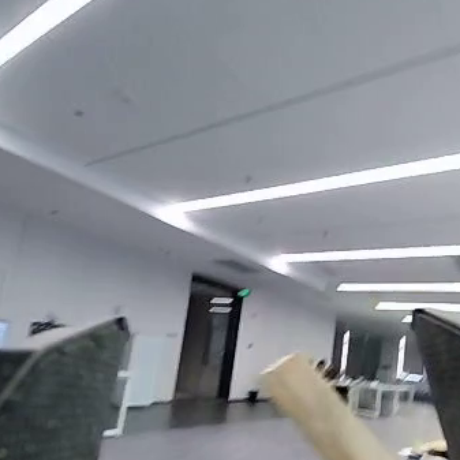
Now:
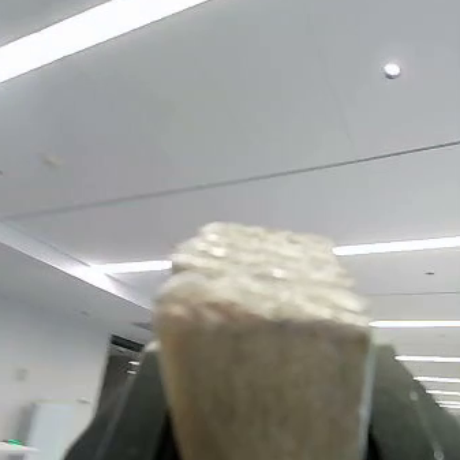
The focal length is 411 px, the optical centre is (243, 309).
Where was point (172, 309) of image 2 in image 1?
moved
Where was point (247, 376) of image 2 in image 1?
moved
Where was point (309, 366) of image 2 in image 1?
moved
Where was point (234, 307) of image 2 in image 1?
moved
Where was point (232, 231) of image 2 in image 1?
moved
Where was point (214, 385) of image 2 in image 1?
moved
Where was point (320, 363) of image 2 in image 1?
moved
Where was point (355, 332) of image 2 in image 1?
moved
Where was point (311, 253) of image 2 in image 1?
moved
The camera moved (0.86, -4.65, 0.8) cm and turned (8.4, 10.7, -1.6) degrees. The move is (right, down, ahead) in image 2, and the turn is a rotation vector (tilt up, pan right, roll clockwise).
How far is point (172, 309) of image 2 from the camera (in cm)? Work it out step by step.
Match in image 1: it moved, so can't triangulate
Depth ≈ 5.4 cm
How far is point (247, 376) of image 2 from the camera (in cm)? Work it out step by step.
Match in image 1: it moved, so can't triangulate
Depth ≈ 5.5 cm
